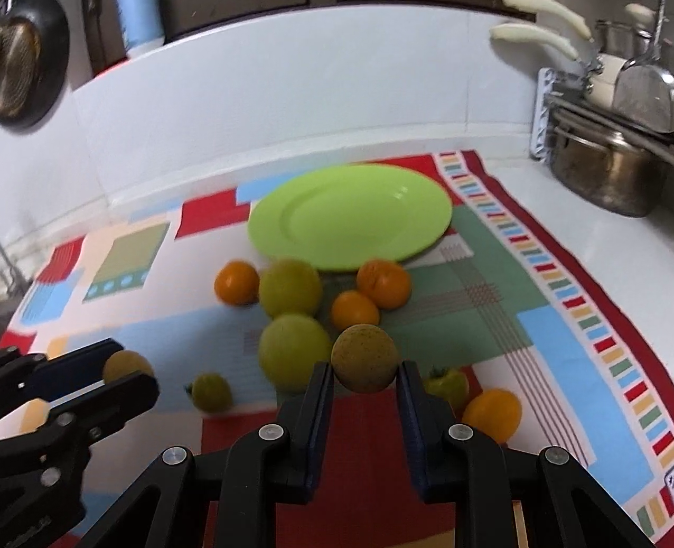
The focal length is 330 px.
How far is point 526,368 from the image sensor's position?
19.2 cm

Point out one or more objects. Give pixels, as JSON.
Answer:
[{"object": "soap bottle", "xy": [139, 5]}]

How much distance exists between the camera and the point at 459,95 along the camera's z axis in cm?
41.5

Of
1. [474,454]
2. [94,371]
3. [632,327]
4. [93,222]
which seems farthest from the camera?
[93,222]

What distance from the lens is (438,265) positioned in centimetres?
28.5

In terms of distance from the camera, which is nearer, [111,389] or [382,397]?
[111,389]

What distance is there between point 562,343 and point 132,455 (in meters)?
0.331

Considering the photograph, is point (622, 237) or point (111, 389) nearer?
point (111, 389)

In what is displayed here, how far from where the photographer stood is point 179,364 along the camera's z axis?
9.24 inches

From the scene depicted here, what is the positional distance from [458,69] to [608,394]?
17.78 inches

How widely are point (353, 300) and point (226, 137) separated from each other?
33.1 centimetres

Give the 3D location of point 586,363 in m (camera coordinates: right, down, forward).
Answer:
(0.183, 0.066, 0.181)

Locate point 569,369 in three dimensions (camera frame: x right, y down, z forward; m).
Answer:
(0.165, 0.068, 0.181)

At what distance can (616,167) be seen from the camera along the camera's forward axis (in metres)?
0.290

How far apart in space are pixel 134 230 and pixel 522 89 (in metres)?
0.651

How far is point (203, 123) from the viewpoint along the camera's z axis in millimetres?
395

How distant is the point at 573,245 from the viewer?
28.6 centimetres

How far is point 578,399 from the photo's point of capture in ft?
0.535
